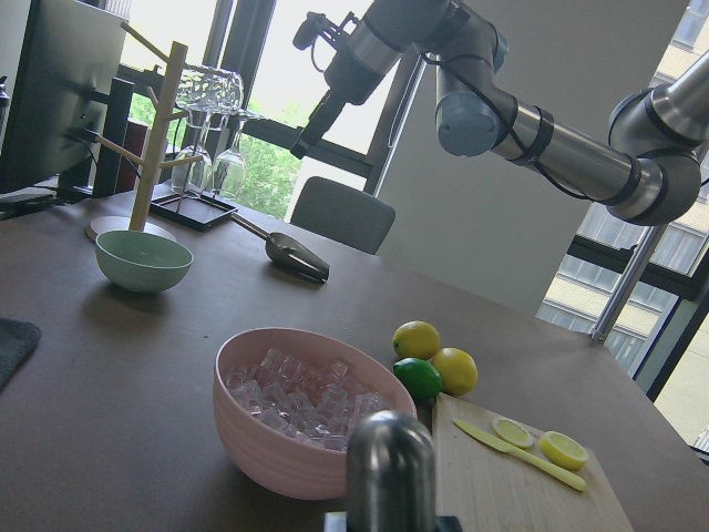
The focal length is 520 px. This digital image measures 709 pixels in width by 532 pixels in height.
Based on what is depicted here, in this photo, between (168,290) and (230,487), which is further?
(168,290)

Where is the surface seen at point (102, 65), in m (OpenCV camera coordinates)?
(-0.518, -0.416, 1.054)

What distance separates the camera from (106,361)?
56.5 centimetres

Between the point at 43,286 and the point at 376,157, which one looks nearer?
the point at 43,286

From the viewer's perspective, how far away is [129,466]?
0.44 meters

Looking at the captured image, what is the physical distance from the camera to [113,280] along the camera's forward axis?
2.331 ft

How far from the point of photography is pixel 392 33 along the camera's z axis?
0.70 metres

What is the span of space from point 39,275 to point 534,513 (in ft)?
2.22

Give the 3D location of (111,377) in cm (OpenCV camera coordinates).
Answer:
(-25.7, 11.5, 54.4)

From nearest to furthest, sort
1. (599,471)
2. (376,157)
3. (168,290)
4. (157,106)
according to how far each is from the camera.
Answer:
(599,471) → (168,290) → (157,106) → (376,157)

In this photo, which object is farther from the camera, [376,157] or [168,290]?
[376,157]

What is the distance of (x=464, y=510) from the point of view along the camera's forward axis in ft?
1.70

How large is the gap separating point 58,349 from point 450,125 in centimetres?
55.3

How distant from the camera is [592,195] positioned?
0.79m

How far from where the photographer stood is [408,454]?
0.14 m

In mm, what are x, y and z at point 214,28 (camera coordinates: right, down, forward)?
(-354, -606, 1296)

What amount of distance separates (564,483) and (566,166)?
43.5cm

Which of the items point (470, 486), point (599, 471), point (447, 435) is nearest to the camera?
point (470, 486)

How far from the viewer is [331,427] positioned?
51.4 cm

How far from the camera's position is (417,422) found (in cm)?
14.9

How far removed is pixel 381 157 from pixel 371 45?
6.560ft

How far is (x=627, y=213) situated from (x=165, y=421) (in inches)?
28.46

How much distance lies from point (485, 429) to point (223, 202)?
2.781 ft
